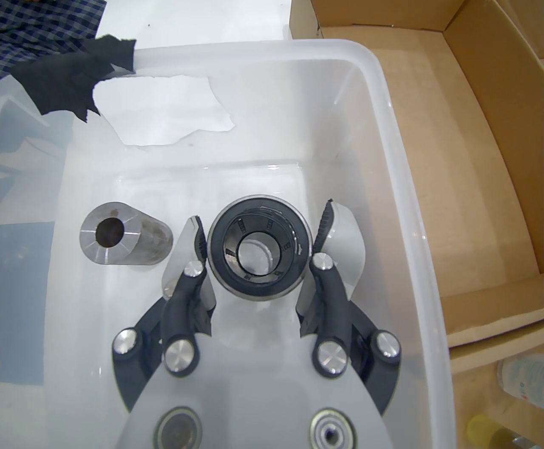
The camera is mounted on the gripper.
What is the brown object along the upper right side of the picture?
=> It is an open cardboard box.
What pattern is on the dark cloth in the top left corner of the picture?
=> A checked or plaid pattern
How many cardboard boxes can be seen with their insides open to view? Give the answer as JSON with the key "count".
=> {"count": 1}
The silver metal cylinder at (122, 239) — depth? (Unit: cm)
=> 11.7 cm.
